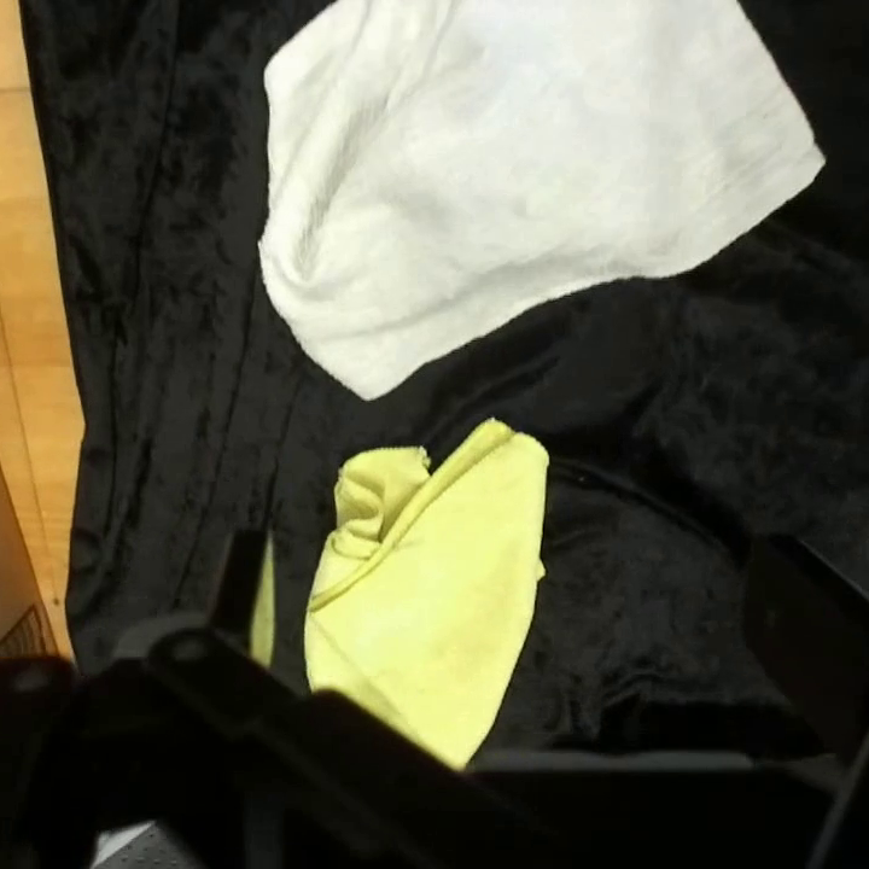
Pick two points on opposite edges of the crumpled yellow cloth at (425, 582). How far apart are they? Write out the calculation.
Physical size ≈ 12.3 cm
Edge pixels: (319, 558), (533, 608)
Apparent size = √((533 - 319)² + (608 - 558)²) = 220 px
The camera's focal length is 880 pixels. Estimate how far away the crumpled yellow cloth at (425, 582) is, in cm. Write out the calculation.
Distance from the camera = focal length × physical size / apparent size = 880 × 12.3 / 220 = 49.2 cm
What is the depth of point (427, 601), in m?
0.471
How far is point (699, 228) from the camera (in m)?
0.440
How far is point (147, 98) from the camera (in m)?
0.460
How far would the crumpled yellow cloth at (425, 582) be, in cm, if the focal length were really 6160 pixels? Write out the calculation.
Distance from the camera = focal length × physical size / apparent size = 6160 × 12.3 / 220 = 344.4 cm
